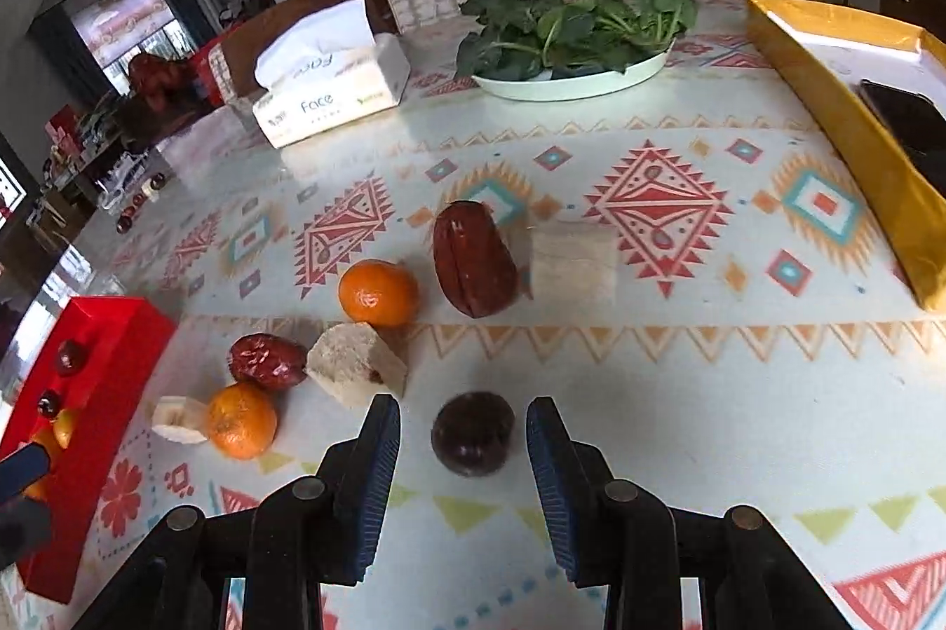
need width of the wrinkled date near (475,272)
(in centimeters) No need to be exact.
3 cm.
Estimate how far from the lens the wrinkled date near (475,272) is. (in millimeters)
157 mm.
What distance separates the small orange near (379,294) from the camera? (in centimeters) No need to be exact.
17 cm.
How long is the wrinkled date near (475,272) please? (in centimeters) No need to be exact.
5 cm.
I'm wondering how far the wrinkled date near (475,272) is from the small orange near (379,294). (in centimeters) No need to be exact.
4 cm.
